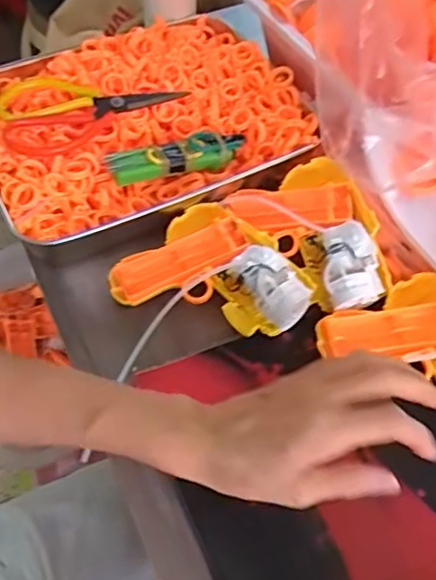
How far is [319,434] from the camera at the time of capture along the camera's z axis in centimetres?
32.8

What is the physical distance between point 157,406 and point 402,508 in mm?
182

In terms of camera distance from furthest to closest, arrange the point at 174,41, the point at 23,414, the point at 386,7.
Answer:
1. the point at 174,41
2. the point at 386,7
3. the point at 23,414

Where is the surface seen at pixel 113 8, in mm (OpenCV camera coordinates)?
(-171, -465, 902)

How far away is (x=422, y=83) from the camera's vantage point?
0.404 m

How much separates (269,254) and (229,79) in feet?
0.684

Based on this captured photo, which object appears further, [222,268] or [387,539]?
[222,268]

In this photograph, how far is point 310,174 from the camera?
1.662 feet

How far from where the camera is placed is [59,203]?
476 millimetres

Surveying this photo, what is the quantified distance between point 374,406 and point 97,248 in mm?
274

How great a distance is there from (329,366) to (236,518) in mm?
122

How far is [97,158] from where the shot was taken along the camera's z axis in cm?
49.5

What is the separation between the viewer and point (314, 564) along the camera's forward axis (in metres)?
0.376

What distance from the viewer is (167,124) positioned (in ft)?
1.759

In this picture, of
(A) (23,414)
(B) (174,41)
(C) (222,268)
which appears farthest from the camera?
(B) (174,41)

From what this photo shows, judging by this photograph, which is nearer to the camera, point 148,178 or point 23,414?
point 23,414

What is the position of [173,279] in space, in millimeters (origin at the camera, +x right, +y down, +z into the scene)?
(-36, -9, 458)

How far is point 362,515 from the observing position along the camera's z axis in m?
0.396

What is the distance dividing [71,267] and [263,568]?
0.275 meters

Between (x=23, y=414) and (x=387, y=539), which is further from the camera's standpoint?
(x=387, y=539)

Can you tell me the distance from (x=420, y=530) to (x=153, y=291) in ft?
0.828

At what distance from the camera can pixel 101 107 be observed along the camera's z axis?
510mm

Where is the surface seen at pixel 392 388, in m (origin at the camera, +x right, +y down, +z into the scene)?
(0.104, 0.059, 0.346)
